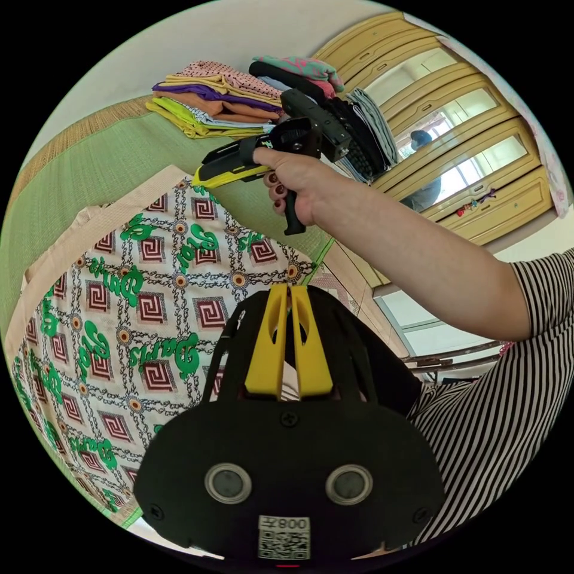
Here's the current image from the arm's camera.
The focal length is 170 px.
Question: Is the spot at pixel <200, 255> less than 20 cm away from where the picture was taken? Reply YES or NO.
Answer: NO

Question: Give me the range from the camera to the spot at pixel <182, 211>. Measure in cm.
Answer: 26.8

Question: Distance from camera to the spot at pixel <252, 201> minus distance to the spot at pixel <311, 348>: what is it? Measure in cm.
Answer: 31.1

Question: Based on this photo, what's the distance between the spot at pixel <221, 224> and the spot at pixel <311, 348>? Measure in cm.
Answer: 31.5

Question: i need the depth for the spot at pixel <219, 194>
Measure in cm.
Answer: 33.7

